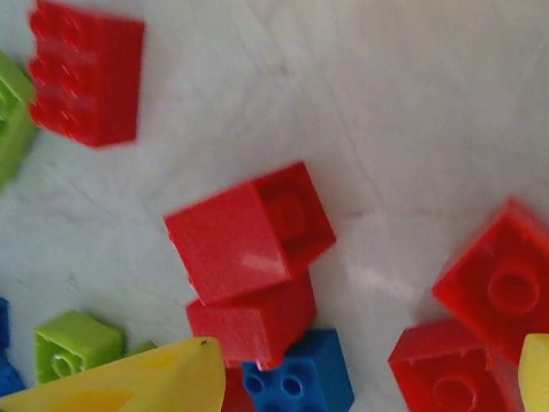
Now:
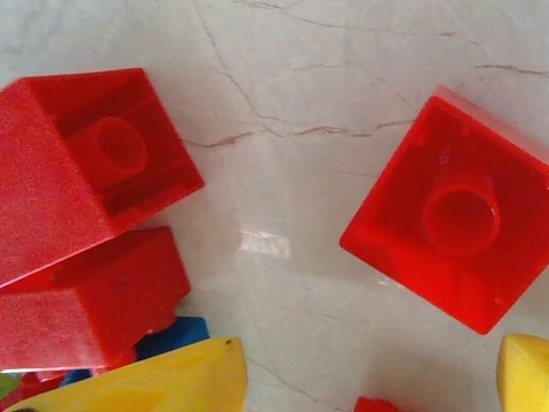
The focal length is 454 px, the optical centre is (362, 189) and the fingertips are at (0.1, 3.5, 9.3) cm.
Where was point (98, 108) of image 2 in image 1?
[279, 188]
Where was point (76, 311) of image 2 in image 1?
[256, 323]
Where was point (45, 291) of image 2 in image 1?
[239, 309]
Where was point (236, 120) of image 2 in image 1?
[364, 200]
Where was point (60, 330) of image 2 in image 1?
[245, 335]
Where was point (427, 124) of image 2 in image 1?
[499, 230]
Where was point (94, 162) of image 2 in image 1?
[279, 228]
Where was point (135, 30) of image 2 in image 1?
[301, 136]
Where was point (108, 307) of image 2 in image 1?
[274, 322]
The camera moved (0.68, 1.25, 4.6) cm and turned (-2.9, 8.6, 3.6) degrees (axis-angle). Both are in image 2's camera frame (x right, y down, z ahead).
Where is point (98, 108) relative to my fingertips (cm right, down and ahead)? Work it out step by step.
In image 1: (279, 188)
Lens distortion: small
With the camera's turn undone = (279, 188) rotated by (2.9, -8.6, -3.6) degrees = (205, 172)
Parallax in x = 205 - 98 = 107 px
Pixels from centre = 205 - 362 = -157 px
Depth = (focal length · move right - pixels from centre · move ahead) / parallax = (454 · 0.68 - (-157) · 4.6) / 107 = (308.72 - (-722.2)) / 107 = 1030.92 / 107 = 9.6 cm
Right of the camera = (x - centre x) · depth / focal length = (98 - 362) · 9.6 / 454 = -5.6 cm
Down from the camera = (y - centre y) · depth / focal length = (108 - 189) · 9.6 / 454 = -1.7 cm
From the fingertips = (right, down, depth) - fingertips = (-5.6, -1.7, 9.6) - (0.1, 3.5, 9.3) = (-5.7, -5.2, 0.3) cm
Between the fingers? no
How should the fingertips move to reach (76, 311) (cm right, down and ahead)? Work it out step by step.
In image 1: (256, 323)
Lens distortion: small
With the camera's turn undone = (256, 323) rotated by (2.9, -8.6, -3.6) degrees = (191, 313)
Parallax in x = 191 - 76 = 115 px
Pixels from centre = 191 - 362 = -171 px
Depth = (focal length · move right - pixels from centre · move ahead) / parallax = (454 · 0.68 - (-171) · 4.6) / 115 = (308.72 - (-786.6)) / 115 = 1095.32 / 115 = 9.5 cm
Right of the camera = (x - centre x) · depth / focal length = (76 - 362) · 9.5 / 454 = -6.0 cm
Down from the camera = (y - centre y) · depth / focal length = (311 - 189) · 9.5 / 454 = 2.6 cm
From the fingertips = (right, down, depth) - fingertips = (-6.0, 2.6, 9.5) - (0.1, 3.5, 9.3) = (-6.1, -0.9, 0.2) cm
Between the fingers? no
